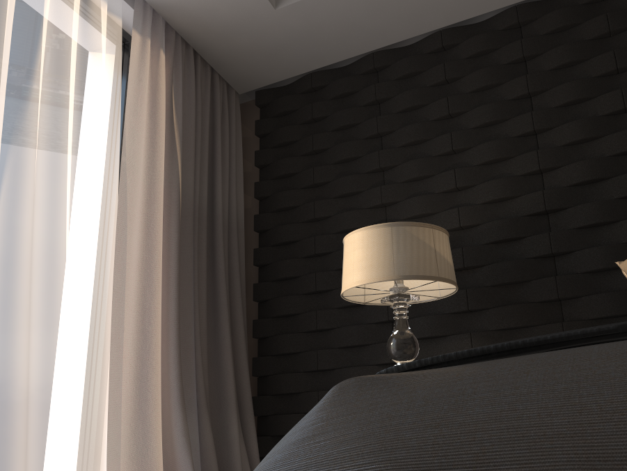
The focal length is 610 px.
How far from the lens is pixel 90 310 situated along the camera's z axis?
2449mm

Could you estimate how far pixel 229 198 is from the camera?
3.51m

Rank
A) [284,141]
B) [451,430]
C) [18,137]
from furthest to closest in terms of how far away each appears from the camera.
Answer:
1. [284,141]
2. [18,137]
3. [451,430]

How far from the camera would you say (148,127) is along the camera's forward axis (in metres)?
2.93

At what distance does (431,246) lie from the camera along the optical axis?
227 centimetres

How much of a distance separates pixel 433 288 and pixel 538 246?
20.6 inches

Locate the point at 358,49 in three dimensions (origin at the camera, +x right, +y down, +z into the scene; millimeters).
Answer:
(252, -1026, 3361)

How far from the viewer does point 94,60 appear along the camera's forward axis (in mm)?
2641

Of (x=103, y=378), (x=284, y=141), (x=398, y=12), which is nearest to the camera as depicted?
(x=103, y=378)

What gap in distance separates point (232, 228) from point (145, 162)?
72 cm

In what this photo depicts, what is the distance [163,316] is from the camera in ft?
9.03

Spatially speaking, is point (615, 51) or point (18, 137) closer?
point (18, 137)

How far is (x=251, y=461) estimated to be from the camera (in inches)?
119

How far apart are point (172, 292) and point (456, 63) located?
5.88 ft

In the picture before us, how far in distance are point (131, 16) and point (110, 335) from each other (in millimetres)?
1600

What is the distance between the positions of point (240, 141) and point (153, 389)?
1.67 m

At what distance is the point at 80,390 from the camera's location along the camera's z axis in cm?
238

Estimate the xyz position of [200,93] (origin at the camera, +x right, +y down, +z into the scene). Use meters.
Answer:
(-0.60, -0.76, 3.36)

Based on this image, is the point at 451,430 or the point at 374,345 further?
the point at 374,345

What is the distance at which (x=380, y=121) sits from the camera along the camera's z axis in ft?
10.6

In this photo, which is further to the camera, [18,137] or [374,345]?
[374,345]

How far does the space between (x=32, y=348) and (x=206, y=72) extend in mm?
1880

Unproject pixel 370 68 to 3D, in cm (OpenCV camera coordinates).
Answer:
(32, -92, 336)
